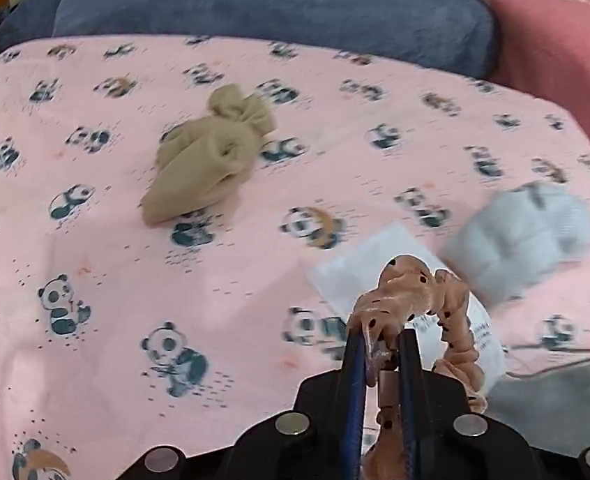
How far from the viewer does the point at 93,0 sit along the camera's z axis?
452mm

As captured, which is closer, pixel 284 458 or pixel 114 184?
pixel 284 458

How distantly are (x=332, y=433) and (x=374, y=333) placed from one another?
46 millimetres

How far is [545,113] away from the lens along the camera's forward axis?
1.326ft

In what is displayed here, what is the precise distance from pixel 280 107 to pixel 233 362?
205mm

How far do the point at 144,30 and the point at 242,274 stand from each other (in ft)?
1.247

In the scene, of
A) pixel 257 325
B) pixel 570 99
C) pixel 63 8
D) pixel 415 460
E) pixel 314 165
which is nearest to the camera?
pixel 415 460

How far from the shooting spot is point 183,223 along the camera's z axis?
247 millimetres

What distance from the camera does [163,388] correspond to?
0.620 ft

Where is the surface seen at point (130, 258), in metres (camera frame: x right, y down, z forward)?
(-0.093, 0.011, 0.229)

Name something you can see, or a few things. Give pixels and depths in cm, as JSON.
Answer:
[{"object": "panda sheet", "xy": [31, 264], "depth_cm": 21.9}, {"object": "pouch", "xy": [589, 390], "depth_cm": 13.4}, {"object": "peach dotted scrunchie", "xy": [415, 292], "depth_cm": 14.3}]

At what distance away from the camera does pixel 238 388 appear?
0.633 feet

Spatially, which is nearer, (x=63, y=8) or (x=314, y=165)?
(x=314, y=165)

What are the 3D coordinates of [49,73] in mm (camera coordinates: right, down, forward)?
(-243, -151, 340)

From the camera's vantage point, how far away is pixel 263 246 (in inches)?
9.61

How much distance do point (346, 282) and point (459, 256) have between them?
6.7 cm

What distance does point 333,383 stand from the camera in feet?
0.319

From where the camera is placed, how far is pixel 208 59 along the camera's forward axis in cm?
36.6
